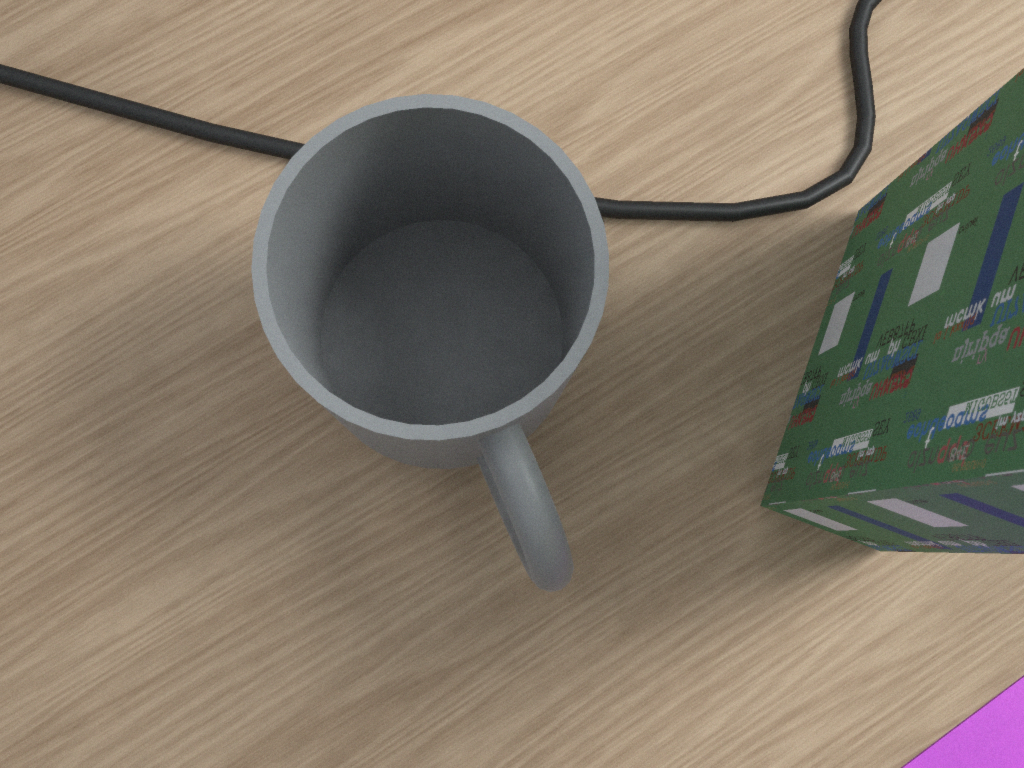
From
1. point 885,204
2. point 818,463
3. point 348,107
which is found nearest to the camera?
point 818,463

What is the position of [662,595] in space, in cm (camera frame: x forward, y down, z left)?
(27.9, 5.8, -4.1)

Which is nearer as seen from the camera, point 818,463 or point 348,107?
point 818,463

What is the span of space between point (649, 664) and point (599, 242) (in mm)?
125

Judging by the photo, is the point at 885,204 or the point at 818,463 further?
the point at 885,204

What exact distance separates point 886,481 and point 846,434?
0.035m

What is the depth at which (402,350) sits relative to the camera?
283mm

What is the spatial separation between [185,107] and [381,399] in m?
0.104

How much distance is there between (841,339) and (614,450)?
6.7cm

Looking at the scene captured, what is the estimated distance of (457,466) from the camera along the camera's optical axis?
27.8cm

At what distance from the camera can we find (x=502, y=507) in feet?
0.848

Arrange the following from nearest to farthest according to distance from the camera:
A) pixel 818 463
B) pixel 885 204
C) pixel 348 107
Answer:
pixel 818 463, pixel 885 204, pixel 348 107

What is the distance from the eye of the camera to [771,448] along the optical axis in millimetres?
287

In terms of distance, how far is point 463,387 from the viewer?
282mm

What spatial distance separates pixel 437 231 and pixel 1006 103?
0.480ft

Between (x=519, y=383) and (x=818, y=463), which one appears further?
(x=519, y=383)

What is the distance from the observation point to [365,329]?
11.16 inches

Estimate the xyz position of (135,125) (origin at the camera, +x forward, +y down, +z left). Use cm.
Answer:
(29.4, -7.4, 10.8)

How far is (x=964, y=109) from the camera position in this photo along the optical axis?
0.305 m

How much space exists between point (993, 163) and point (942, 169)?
31mm

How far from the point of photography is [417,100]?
21.5cm

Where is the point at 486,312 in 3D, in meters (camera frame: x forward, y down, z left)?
(0.286, -0.020, 0.007)

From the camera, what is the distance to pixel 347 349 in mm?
282
